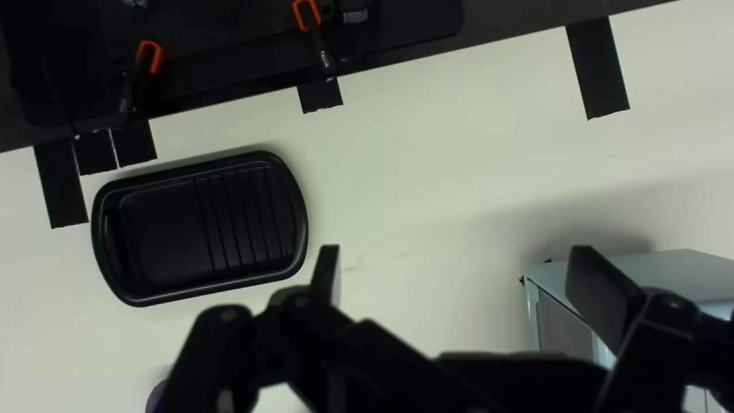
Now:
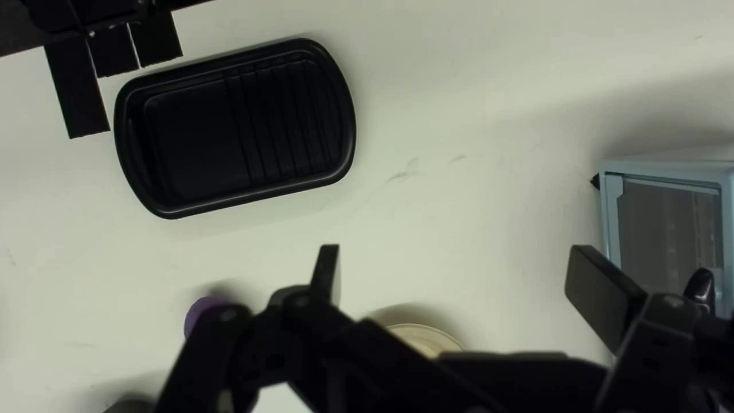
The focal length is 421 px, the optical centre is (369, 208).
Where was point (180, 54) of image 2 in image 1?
[155, 156]
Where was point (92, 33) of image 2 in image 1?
[77, 136]
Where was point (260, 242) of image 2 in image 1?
hidden
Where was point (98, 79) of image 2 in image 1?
[81, 177]
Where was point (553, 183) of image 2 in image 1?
[486, 281]
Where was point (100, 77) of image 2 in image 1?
[82, 175]
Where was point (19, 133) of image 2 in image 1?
[5, 222]
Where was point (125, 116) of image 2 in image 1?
[102, 212]
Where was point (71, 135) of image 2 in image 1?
[53, 225]
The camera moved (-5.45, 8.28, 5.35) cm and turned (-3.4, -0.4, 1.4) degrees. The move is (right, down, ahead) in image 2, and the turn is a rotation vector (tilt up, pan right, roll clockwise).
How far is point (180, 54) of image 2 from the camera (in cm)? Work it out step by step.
Match in image 1: (155, 156)
Lens distortion: small
Without the rotation = (155, 156) rotated by (3.4, 0.4, -1.4) degrees = (155, 136)
Disparity in y = 136 - 54 = 82 px
Pixels from centre = 136 - 208 = -72 px
Depth = (focal length · move down - pixels from centre · move ahead) / disparity = (421 · 8.28 - (-72) · 5.35) / 82 = (3485.88 - (-385.2)) / 82 = 3871.08 / 82 = 47.2 cm
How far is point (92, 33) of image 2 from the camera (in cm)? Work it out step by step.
Match in image 1: (77, 136)
Lens distortion: small
Without the rotation = (77, 136) rotated by (3.4, 0.4, -1.4) degrees = (76, 118)
Disparity in y = 118 - 33 = 85 px
Pixels from centre = 118 - 208 = -90 px
Depth = (focal length · move down - pixels from centre · move ahead) / disparity = (421 · 8.28 - (-90) · 5.35) / 85 = (3485.88 - (-481.5)) / 85 = 3967.38 / 85 = 46.7 cm
